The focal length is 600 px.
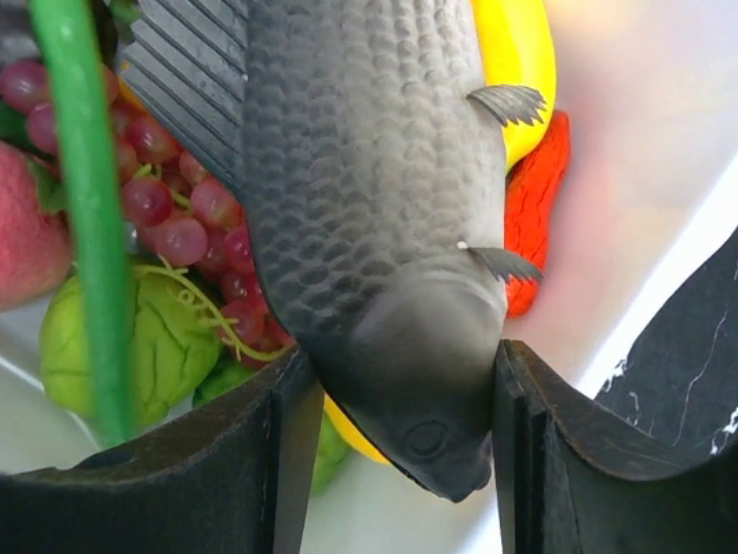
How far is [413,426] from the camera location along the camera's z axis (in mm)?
132

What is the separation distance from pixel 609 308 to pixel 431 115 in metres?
0.115

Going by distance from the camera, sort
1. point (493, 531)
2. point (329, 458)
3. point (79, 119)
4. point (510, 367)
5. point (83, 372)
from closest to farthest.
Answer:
1. point (510, 367)
2. point (493, 531)
3. point (79, 119)
4. point (83, 372)
5. point (329, 458)

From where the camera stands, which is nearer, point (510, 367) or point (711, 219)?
point (510, 367)

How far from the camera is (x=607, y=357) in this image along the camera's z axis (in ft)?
0.629

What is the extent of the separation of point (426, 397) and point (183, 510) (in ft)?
0.237

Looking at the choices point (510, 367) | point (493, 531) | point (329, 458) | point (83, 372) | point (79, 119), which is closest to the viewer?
point (510, 367)

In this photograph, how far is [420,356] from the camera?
4.96 inches

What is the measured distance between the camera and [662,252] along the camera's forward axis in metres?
0.198

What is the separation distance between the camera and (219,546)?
0.075 m

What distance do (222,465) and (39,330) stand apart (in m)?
0.228

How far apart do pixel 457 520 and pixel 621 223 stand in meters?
0.130

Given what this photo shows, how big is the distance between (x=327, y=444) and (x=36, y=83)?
17.1cm

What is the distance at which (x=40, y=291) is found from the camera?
0.246 m

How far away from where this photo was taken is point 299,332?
0.131 meters

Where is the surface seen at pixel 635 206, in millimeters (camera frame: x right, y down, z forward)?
(108, -29, 230)

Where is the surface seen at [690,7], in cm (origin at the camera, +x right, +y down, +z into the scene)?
(12.5, -10.5, 21.9)

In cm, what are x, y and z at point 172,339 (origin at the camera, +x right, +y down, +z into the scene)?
(-7.4, 2.4, 23.8)

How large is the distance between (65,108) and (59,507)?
18.8 centimetres

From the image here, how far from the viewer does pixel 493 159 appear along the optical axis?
0.130 meters

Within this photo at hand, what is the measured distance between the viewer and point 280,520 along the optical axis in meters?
0.104

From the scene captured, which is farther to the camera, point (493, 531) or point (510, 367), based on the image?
point (493, 531)

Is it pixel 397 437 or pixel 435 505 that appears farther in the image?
pixel 435 505
